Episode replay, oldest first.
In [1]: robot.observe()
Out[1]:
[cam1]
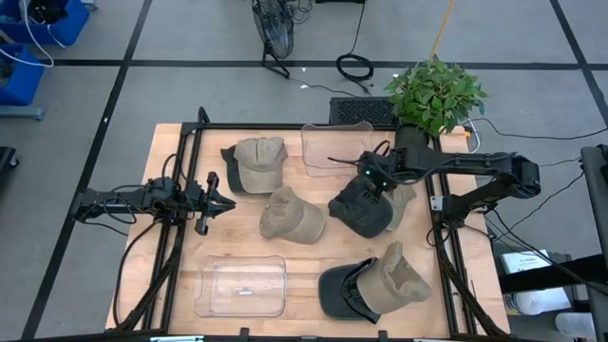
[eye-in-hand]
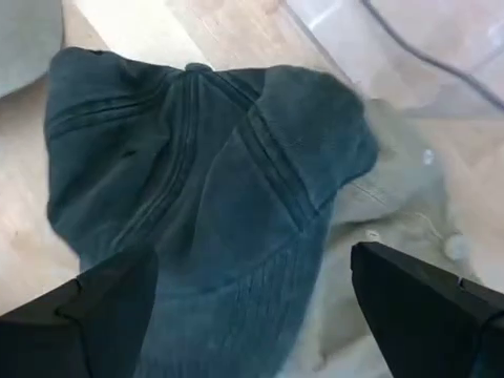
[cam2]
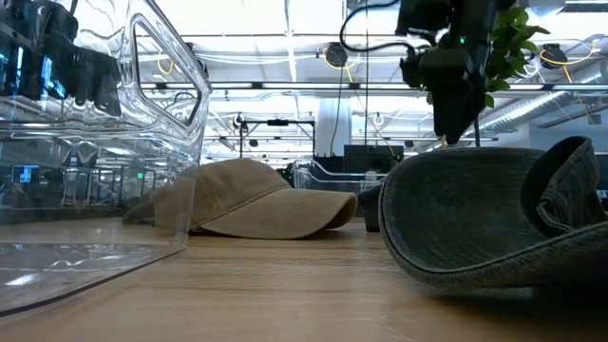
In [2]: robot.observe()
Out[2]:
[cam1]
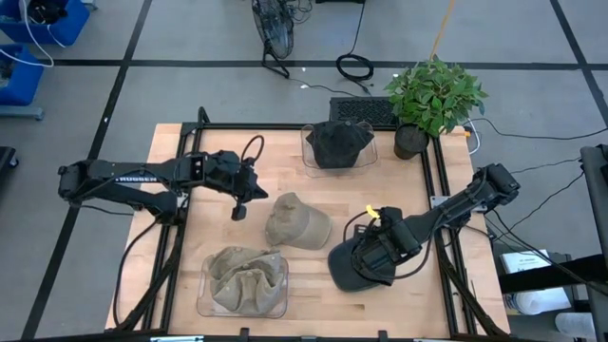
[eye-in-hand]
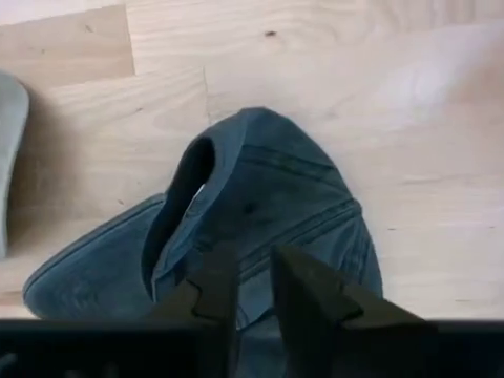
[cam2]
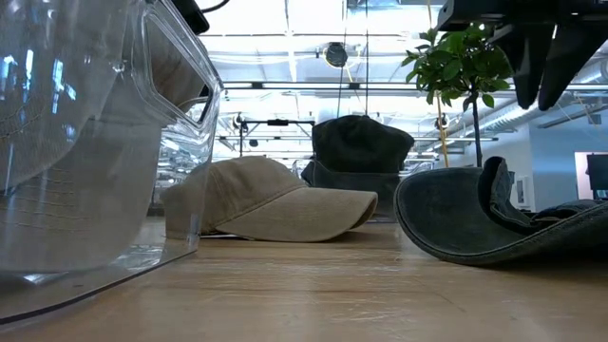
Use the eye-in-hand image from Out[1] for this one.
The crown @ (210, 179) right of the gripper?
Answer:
No
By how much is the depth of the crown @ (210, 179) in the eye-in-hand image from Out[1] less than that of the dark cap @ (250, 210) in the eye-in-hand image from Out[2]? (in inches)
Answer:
2.7
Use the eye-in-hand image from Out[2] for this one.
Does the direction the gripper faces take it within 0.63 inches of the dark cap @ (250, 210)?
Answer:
No
